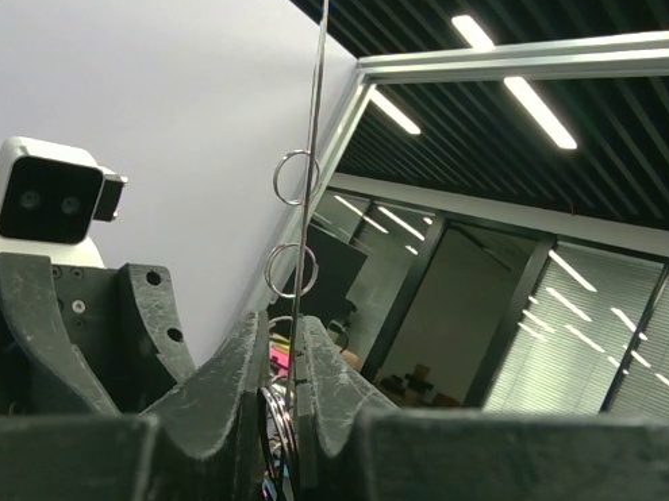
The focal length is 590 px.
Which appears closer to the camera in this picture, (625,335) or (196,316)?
(196,316)

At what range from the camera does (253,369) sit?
98 mm

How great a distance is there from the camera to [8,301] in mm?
206

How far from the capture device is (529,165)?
373.8 cm

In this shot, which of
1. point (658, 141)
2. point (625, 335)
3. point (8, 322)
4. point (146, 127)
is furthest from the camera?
point (625, 335)

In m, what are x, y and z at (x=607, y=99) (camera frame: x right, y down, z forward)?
(1.258, -0.702, 2.802)

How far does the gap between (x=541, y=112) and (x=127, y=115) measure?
2706 mm

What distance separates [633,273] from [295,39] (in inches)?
152.29

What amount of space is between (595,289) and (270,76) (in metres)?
3.856

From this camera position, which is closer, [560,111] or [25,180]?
[25,180]

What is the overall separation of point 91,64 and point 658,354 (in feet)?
13.490

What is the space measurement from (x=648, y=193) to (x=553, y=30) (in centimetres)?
147.4

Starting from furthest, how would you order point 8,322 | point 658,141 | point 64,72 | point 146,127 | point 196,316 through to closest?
1. point 658,141
2. point 196,316
3. point 146,127
4. point 64,72
5. point 8,322

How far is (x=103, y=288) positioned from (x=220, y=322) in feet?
2.028

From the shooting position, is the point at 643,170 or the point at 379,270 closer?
the point at 643,170

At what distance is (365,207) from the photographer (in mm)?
4890

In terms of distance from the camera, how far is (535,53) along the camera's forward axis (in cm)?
68.0

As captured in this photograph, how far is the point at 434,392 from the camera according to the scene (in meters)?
4.208

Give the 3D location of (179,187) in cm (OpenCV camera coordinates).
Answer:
(-21.0, -8.6, 77.3)

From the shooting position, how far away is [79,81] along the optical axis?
2.178ft

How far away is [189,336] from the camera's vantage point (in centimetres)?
82.4

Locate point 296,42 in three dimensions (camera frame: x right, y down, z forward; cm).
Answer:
(-5.6, -30.2, 84.4)

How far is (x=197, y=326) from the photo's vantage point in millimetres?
827
